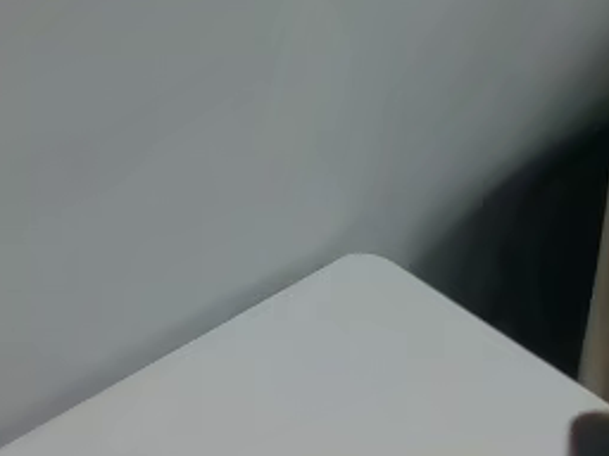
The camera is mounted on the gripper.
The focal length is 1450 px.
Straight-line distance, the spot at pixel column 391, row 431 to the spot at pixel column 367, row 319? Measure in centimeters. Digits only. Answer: 10.5
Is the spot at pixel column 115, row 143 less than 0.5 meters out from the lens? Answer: no
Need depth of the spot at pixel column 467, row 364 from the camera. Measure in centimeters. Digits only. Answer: 94.4
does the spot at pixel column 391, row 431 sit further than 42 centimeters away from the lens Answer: yes
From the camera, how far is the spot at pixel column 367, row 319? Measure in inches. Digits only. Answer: 37.9
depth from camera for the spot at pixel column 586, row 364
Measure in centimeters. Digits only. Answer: 118.4
